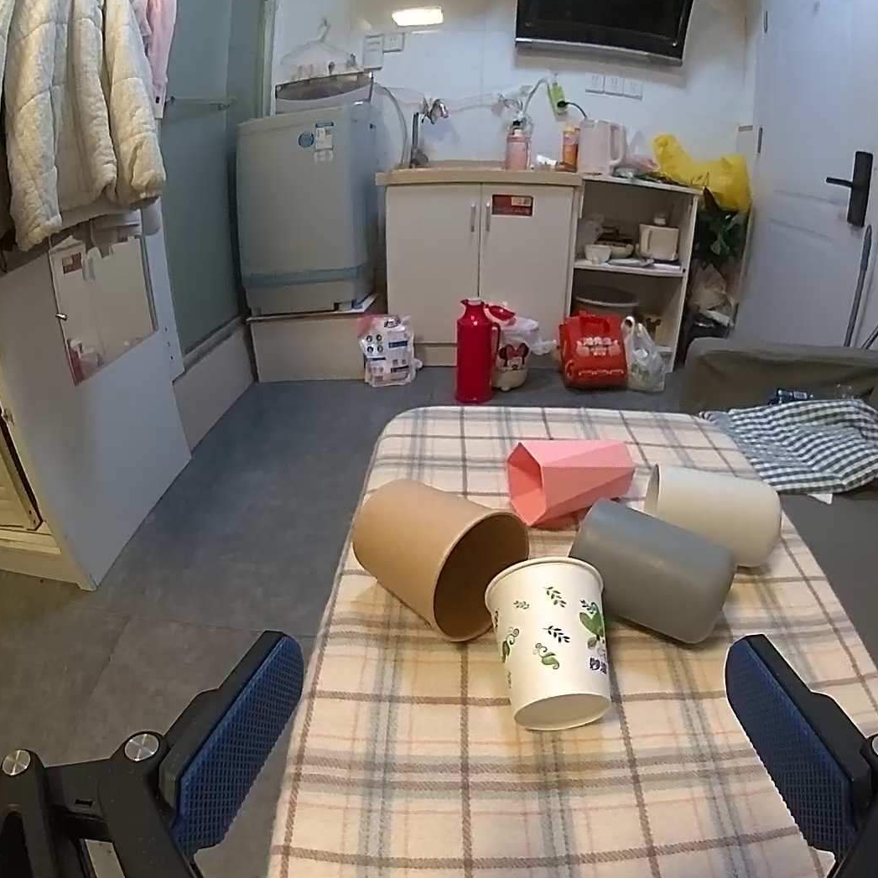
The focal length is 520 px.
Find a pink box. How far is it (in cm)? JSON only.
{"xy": [570, 477], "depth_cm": 40.9}
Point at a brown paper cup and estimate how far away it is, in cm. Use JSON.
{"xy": [440, 559], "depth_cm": 28.1}
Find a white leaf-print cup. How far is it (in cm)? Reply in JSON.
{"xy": [555, 647], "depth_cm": 26.0}
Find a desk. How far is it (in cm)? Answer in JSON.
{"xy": [532, 840], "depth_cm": 22.0}
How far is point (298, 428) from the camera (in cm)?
163.8
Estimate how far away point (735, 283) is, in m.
2.09
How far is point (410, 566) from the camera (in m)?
0.29
